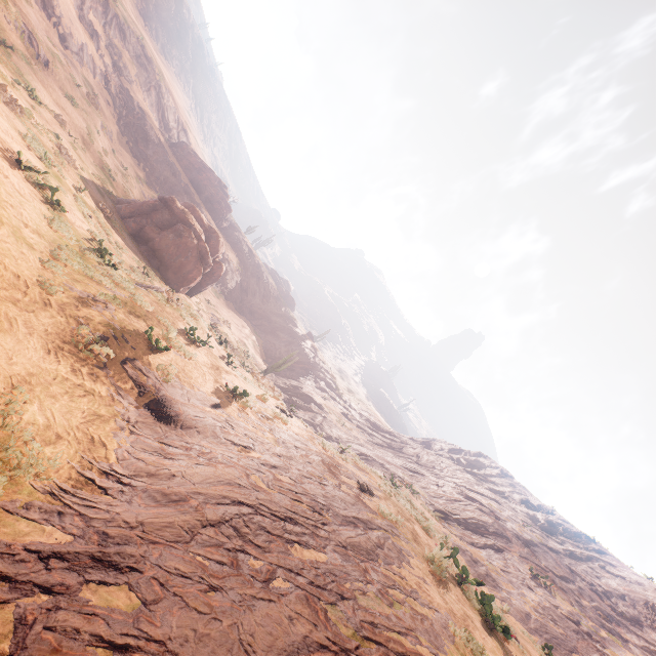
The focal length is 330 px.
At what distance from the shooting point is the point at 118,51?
42.0 metres

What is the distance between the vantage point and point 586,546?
3181 cm

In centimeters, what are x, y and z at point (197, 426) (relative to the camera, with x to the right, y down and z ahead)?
(-306, 231, 768)

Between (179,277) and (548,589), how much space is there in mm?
30531

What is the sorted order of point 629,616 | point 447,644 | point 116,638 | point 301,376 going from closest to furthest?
point 116,638, point 447,644, point 629,616, point 301,376

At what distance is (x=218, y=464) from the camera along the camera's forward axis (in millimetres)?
6688

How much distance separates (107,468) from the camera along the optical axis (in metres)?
5.41

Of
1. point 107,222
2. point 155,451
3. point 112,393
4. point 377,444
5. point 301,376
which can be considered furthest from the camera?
point 301,376

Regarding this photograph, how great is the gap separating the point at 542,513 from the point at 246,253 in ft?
184

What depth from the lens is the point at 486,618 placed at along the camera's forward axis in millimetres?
6938

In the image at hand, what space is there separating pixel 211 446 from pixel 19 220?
7.58 m

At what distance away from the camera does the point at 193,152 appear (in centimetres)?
5122

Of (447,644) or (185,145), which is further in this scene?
(185,145)

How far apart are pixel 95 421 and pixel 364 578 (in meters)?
5.45

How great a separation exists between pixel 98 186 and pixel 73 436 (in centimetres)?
2291

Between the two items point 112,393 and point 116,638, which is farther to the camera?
point 112,393

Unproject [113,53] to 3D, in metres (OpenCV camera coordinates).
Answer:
(-26.80, -34.22, 40.94)

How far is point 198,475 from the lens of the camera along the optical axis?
20.0ft

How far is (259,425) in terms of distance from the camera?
956 cm

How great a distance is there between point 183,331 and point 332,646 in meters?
10.5

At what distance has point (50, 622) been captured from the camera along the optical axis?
2738 millimetres

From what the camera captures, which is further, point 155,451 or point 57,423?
point 155,451

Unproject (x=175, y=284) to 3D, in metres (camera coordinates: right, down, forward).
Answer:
(-11.48, -3.29, 24.73)
